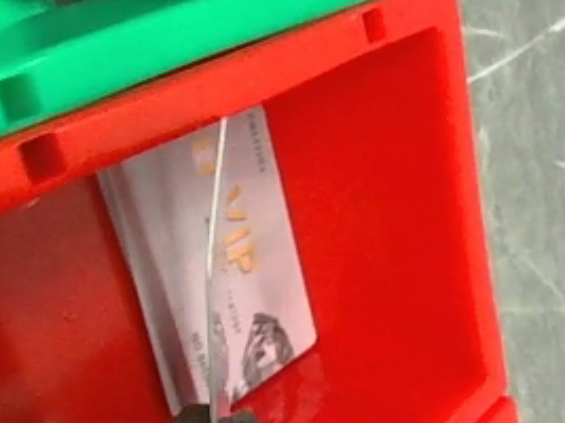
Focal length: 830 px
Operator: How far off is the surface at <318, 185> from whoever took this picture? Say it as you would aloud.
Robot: twenty-five centimetres
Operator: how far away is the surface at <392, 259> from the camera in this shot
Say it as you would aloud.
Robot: twenty-five centimetres
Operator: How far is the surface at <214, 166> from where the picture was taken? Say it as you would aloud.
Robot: twenty-four centimetres
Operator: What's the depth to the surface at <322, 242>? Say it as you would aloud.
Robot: twenty-six centimetres
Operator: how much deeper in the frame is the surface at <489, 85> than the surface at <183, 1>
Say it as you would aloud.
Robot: twenty-two centimetres
